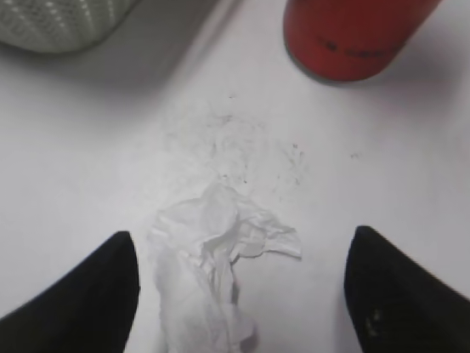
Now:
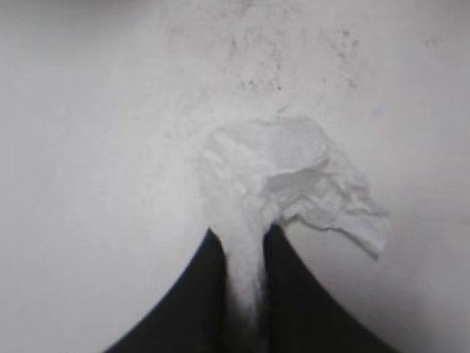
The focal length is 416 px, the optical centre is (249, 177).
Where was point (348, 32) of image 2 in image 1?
[296, 145]
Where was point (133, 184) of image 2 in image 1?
hidden
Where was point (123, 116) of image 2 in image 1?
[127, 194]
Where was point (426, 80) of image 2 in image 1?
[351, 183]
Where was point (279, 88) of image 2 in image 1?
[245, 182]
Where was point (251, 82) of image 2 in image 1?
[225, 175]
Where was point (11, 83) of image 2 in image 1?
[43, 164]
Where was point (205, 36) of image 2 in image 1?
[193, 140]
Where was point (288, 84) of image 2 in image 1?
[252, 179]
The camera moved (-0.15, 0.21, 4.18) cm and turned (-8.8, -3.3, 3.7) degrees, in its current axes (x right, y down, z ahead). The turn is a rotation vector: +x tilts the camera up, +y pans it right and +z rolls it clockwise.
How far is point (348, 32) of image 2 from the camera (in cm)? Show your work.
Match in image 1: (296, 145)
Lens distortion: small
Without the rotation = (296, 145) rotated by (8.8, 3.3, -3.7) degrees = (318, 75)
Disparity in y = 75 - 32 = 43 px
Pixels from centre = 75 - 177 = -102 px
Depth = (focal length * move down - pixels from centre * move ahead) / disparity = (416 * 0.21 - (-102) * 4.18) / 43 = (87.36 - (-426.36)) / 43 = 513.72 / 43 = 11.9 cm
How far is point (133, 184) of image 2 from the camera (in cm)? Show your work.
Match in image 1: hidden, so can't triangulate
Depth by eye ~ 12.1 cm
